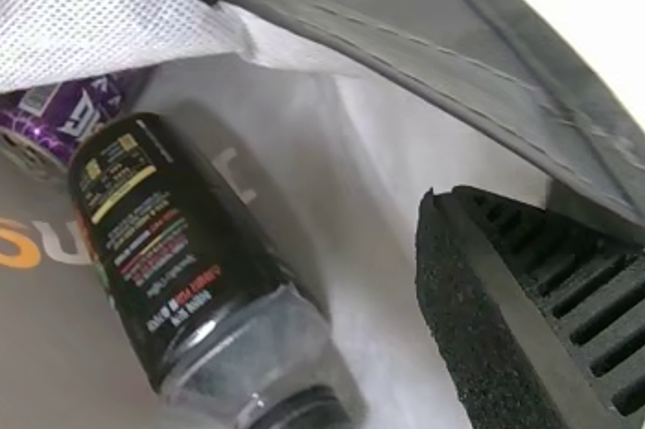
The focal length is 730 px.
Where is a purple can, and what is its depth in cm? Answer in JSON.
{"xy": [28, 129], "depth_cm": 32.8}
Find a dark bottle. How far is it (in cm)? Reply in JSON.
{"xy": [175, 249], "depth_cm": 26.9}
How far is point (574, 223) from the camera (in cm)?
9.6
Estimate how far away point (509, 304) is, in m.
0.084
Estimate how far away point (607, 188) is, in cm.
9.0
